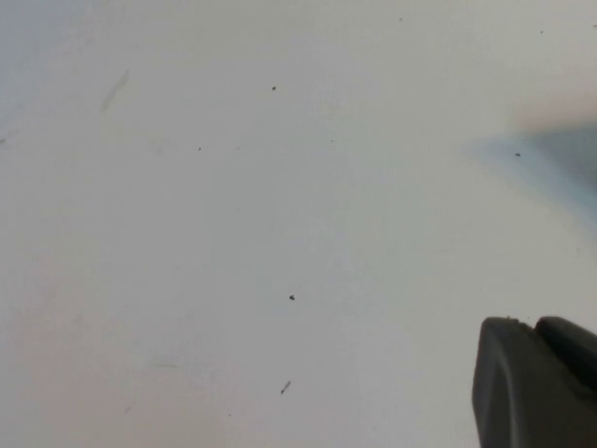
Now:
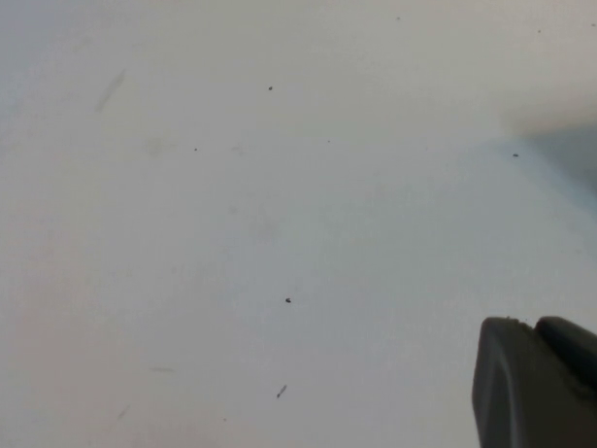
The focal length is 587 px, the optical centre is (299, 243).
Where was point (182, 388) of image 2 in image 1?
[185, 384]
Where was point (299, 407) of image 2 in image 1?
[303, 404]
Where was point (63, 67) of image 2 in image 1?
[66, 67]
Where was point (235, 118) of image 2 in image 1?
[238, 117]
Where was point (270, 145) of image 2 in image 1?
[273, 144]
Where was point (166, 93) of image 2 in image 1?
[169, 93]
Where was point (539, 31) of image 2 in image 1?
[541, 32]
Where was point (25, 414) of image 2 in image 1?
[28, 410]
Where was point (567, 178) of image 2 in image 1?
[570, 177]
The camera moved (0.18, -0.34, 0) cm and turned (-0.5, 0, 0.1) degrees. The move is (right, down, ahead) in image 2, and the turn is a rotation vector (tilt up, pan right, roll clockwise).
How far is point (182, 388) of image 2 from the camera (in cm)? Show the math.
Same point in image 1: (185, 384)
Lens distortion: small
Without the rotation = (185, 384) rotated by (0.5, 0, -0.1) degrees = (185, 379)
Parallax in y = 379 - 388 = -9 px, too small to triangulate
Depth by eye ≈ 24.0 cm
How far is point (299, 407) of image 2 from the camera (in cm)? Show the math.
Same point in image 1: (303, 404)
Lens distortion: small
Without the rotation = (303, 404) rotated by (0.5, 0, -0.1) degrees = (303, 398)
Parallax in y = 398 - 407 = -9 px, too small to triangulate
Depth by eye ≈ 23.0 cm
